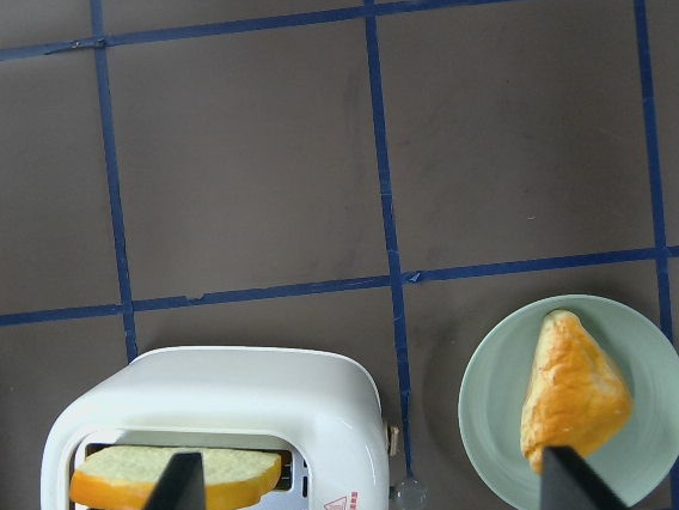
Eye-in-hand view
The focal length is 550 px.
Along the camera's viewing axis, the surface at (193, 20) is 0.493 metres out.
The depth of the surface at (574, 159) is 0.496 metres.
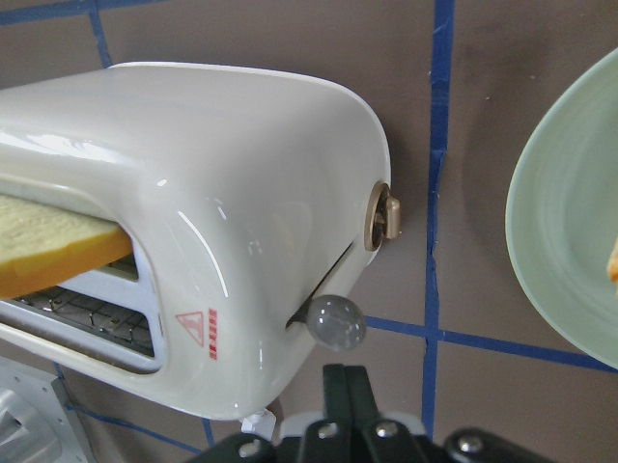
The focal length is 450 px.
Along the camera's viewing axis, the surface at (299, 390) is 0.412 metres out.
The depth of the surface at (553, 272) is 0.257 metres.
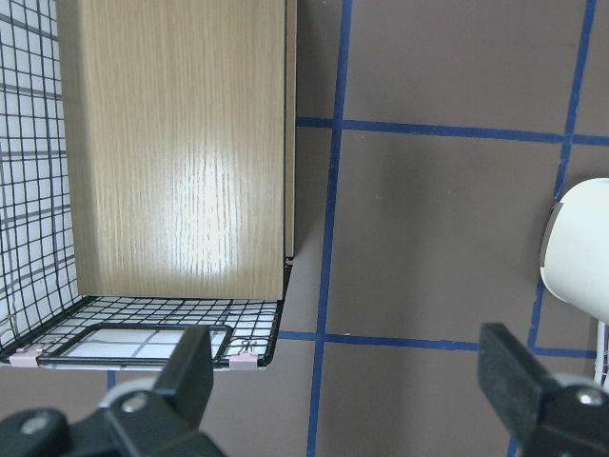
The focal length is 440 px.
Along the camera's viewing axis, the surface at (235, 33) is 0.383 metres out.
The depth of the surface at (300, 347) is 0.495 metres.
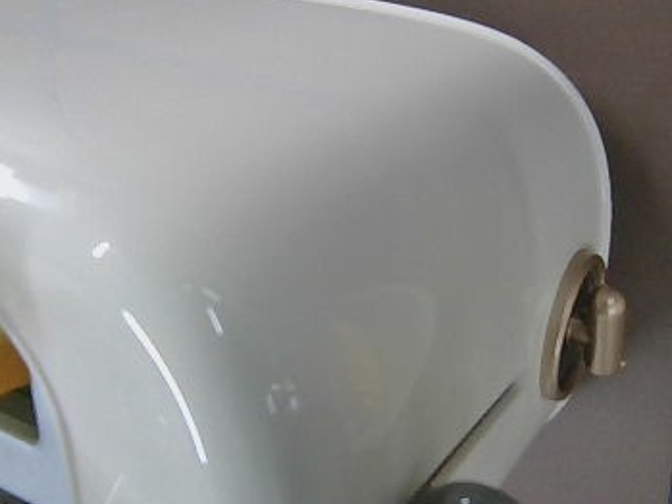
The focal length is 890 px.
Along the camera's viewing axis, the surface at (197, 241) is 0.137 metres out.
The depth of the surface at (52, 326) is 0.142 metres.
